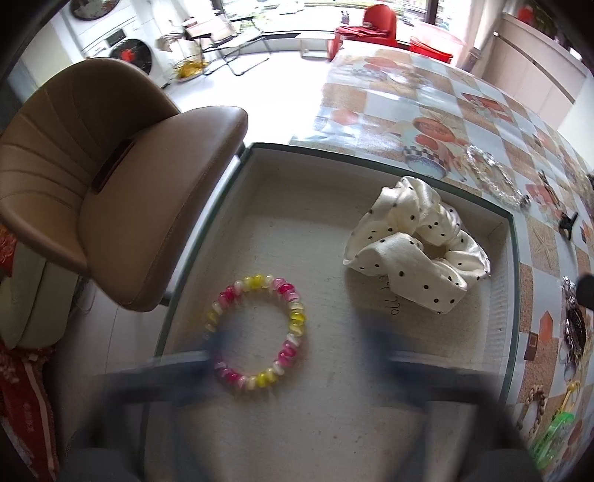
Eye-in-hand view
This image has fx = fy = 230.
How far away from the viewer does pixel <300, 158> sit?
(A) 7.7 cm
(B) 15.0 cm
B
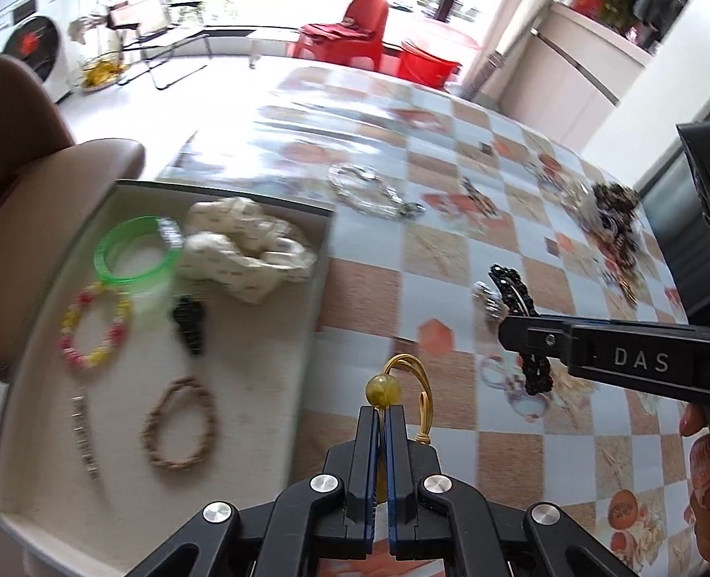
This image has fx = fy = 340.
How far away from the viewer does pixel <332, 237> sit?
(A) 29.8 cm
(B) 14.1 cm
A
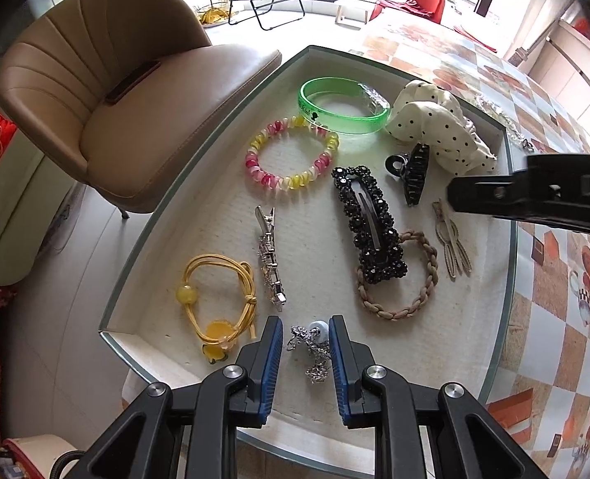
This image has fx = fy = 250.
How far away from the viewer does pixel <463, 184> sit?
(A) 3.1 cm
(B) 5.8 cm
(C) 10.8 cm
C
